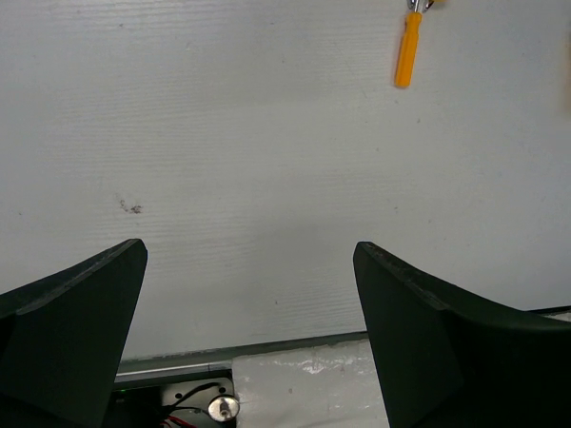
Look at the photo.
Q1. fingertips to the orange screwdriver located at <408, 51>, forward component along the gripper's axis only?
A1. ~0.175 meters

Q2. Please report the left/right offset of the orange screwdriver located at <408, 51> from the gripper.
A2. right 0.111 meters

